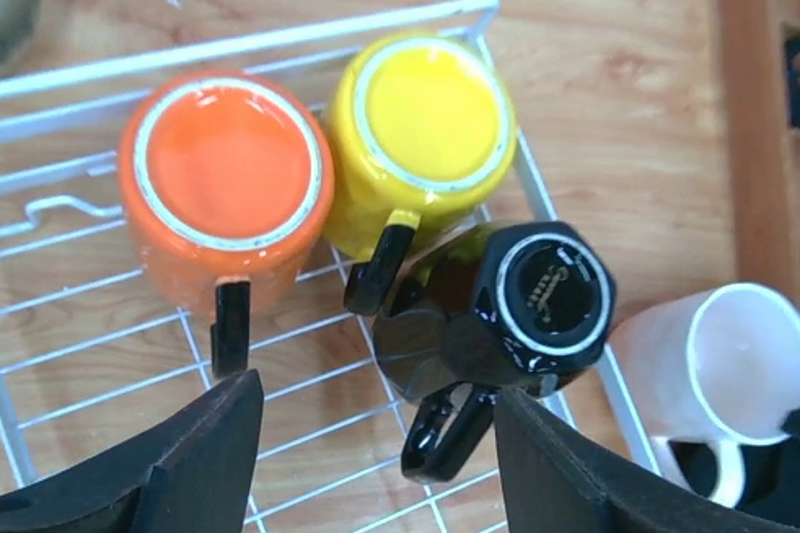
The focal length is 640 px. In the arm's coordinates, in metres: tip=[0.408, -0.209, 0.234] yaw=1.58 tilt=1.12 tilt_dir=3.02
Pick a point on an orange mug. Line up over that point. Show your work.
Orange mug: pixel (225, 185)
Where the gripper would land: (276, 435)
Error right in the picture ~ -0.038 m
Error up in the picture ~ 0.084 m
Picture right, in the arm's axes = (cos(yaw), sin(yaw)) = (cos(1.58), sin(1.58)) = (-0.009, 1.000)
Picture up, in the arm's axes = (-sin(yaw), cos(yaw)) = (-1.000, -0.009)
Move = error right * picture right + error up * picture up = -0.038 * (-0.009, 1.000) + 0.084 * (-1.000, -0.009) = (-0.084, -0.039) m
Goal = tip + move = (0.408, -0.209) + (-0.084, -0.039) = (0.324, -0.248) m
Distance to move = sqrt((-0.084)**2 + (-0.039)**2) = 0.093 m
Lined up before moving (within 0.02 m)? 0.093 >= 0.02, so no
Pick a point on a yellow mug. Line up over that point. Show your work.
Yellow mug: pixel (426, 127)
Where the gripper would land: (276, 435)
Error right in the picture ~ 0.040 m
Error up in the picture ~ 0.122 m
Picture right, in the arm's axes = (cos(yaw), sin(yaw)) = (cos(1.58), sin(1.58)) = (-0.009, 1.000)
Picture up, in the arm's axes = (-sin(yaw), cos(yaw)) = (-1.000, -0.009)
Move = error right * picture right + error up * picture up = 0.040 * (-0.009, 1.000) + 0.122 * (-1.000, -0.009) = (-0.122, 0.039) m
Goal = tip + move = (0.408, -0.209) + (-0.122, 0.039) = (0.286, -0.170) m
Distance to move = sqrt((-0.122)**2 + 0.039**2) = 0.128 m
Lined up before moving (within 0.02 m)? 0.128 >= 0.02, so no
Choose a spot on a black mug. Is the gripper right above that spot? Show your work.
Black mug: pixel (517, 321)
Where the gripper would land: (276, 435)
Error right in the picture ~ 0.067 m
Error up in the picture ~ 0.036 m
Picture right, in the arm's axes = (cos(yaw), sin(yaw)) = (cos(1.58), sin(1.58)) = (-0.009, 1.000)
Picture up, in the arm's axes = (-sin(yaw), cos(yaw)) = (-1.000, -0.009)
Move = error right * picture right + error up * picture up = 0.067 * (-0.009, 1.000) + 0.036 * (-1.000, -0.009) = (-0.037, 0.067) m
Goal = tip + move = (0.408, -0.209) + (-0.037, 0.067) = (0.371, -0.142) m
Distance to move = sqrt((-0.037)**2 + 0.067**2) = 0.077 m
Lined up (within 0.02 m)? 0.077 >= 0.02, so no
